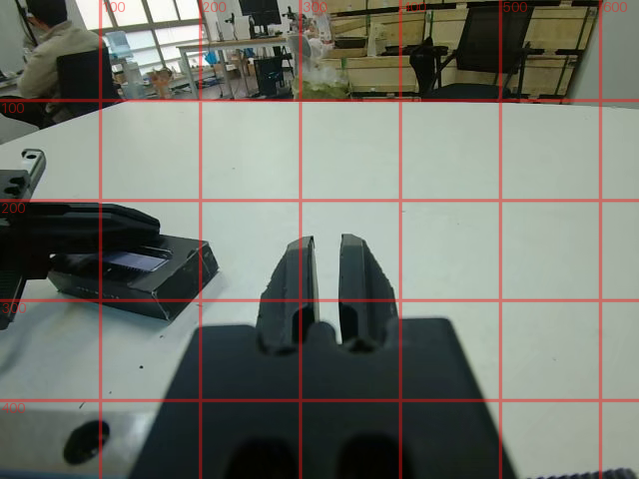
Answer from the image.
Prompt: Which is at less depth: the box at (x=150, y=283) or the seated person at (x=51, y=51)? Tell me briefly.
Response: The box is closer.

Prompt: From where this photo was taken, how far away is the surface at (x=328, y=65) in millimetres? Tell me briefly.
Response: Close to 2508 mm.

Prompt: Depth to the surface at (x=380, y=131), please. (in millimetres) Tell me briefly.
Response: Around 484 mm.

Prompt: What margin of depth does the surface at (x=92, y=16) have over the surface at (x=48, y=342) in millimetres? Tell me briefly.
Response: About 3203 mm further away.

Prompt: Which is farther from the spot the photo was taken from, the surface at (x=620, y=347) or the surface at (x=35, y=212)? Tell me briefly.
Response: Looks like the surface at (x=35, y=212).

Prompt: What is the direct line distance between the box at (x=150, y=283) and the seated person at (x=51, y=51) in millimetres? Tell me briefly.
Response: Somewhere around 2505 mm.

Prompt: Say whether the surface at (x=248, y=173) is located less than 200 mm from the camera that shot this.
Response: no

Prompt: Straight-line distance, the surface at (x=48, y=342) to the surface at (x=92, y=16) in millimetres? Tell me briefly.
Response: Best guess: 5086 mm.

